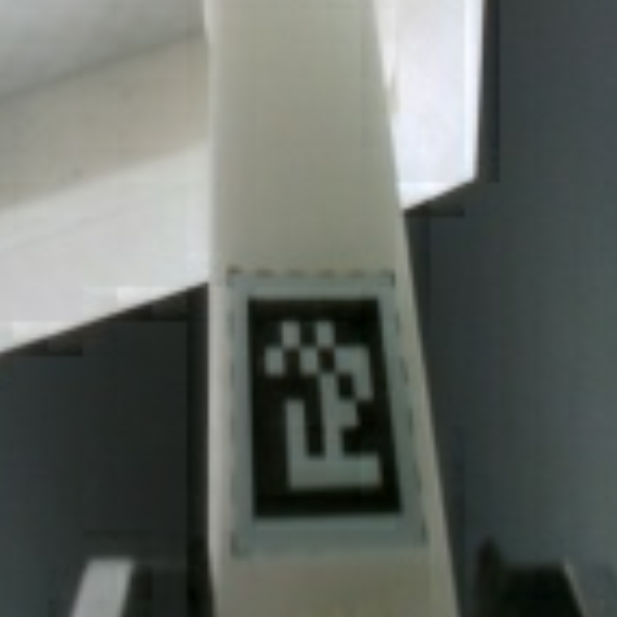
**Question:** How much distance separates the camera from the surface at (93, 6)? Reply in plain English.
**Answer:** 173 millimeters, roughly.

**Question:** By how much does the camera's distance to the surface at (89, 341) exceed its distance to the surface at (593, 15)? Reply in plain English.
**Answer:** Close to 30 millimeters.

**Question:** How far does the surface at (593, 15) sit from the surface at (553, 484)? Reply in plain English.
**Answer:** Close to 150 millimeters.

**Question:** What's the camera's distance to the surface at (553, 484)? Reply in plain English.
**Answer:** Roughly 316 millimeters.

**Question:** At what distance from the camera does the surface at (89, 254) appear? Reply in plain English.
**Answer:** 176 millimeters, roughly.

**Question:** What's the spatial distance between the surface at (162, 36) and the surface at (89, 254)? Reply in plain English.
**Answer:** Estimated: 37 millimeters.

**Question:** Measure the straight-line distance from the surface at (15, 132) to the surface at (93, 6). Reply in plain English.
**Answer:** Around 28 millimeters.

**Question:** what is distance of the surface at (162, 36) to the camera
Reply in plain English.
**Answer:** It's roughly 180 millimeters from the lens.

